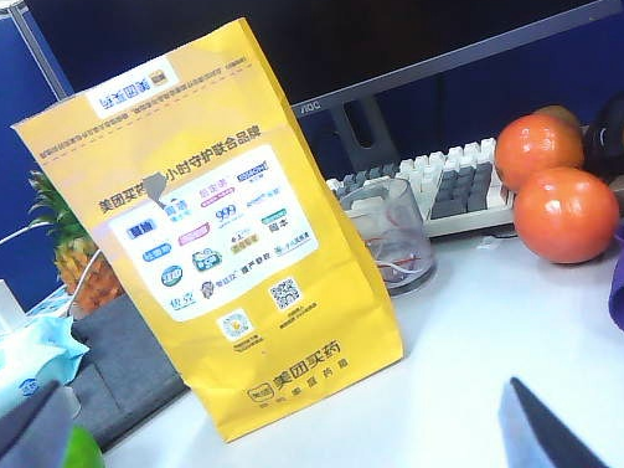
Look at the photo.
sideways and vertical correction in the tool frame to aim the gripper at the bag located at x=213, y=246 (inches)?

3.2 inches left / 6.4 inches down

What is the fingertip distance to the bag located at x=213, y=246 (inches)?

around 11.7 inches

